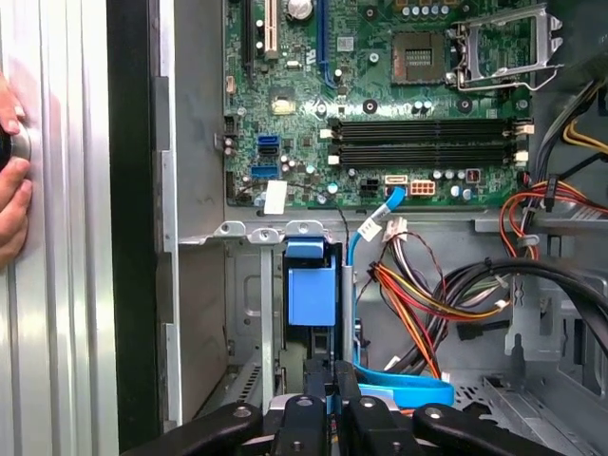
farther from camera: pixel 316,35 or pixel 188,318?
pixel 316,35
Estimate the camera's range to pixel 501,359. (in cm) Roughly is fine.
32
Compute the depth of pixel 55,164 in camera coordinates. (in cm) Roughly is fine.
34
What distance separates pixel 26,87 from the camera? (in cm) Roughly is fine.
34
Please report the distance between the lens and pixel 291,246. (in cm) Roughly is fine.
17
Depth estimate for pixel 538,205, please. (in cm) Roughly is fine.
28
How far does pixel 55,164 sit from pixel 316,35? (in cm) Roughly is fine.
26
